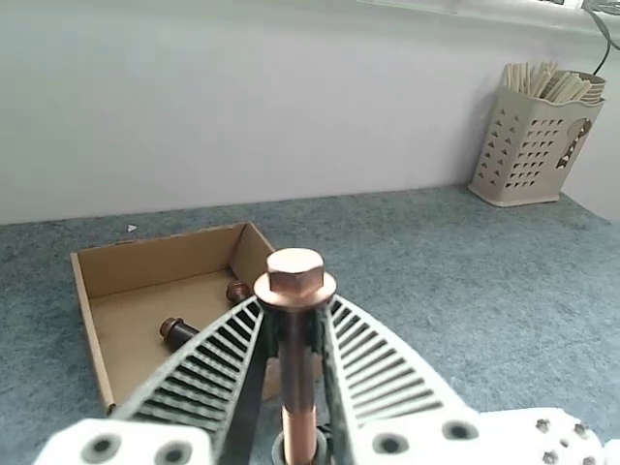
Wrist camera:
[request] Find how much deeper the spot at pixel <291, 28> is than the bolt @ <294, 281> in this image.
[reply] 13.2 inches.
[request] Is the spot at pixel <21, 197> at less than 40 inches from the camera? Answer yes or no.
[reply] Yes.
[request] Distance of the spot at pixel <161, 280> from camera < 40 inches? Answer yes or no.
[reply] Yes.
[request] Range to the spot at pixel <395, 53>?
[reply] 20.3 inches.
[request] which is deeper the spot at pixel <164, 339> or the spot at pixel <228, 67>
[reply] The spot at pixel <228, 67>.
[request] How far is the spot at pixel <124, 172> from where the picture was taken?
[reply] 18.0 inches.
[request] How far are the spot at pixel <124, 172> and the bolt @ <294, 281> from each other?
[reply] 15.8 inches.
